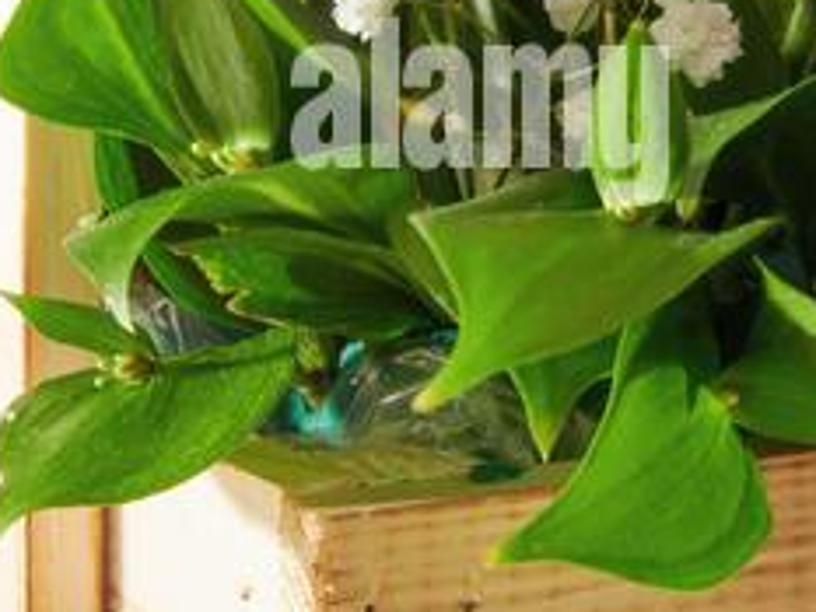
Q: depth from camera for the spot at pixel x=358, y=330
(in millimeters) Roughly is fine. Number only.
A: 872
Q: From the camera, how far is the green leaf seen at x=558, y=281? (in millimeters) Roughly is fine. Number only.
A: 792
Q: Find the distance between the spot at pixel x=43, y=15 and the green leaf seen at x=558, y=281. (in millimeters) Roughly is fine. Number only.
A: 116
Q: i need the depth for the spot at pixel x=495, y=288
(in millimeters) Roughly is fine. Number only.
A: 783
